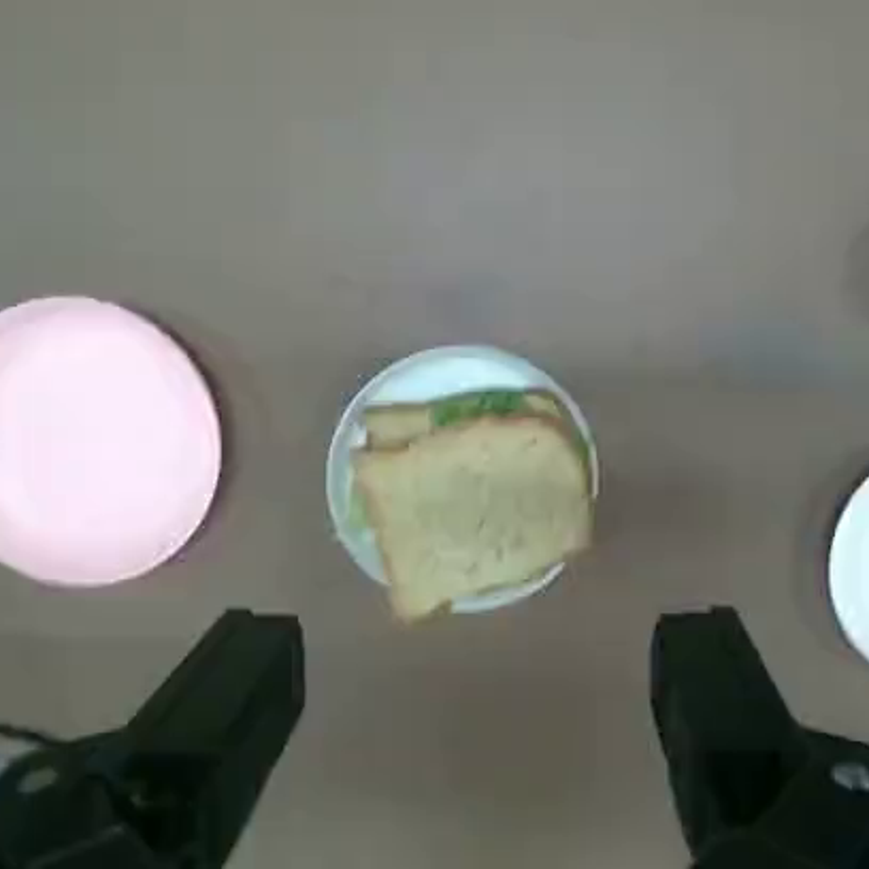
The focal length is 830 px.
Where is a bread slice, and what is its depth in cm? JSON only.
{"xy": [478, 505], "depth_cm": 51.8}
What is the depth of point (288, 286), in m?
0.571
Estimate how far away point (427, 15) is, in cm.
54.8
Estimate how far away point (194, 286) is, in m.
0.571
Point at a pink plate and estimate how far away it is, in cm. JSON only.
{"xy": [71, 416], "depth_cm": 57.8}
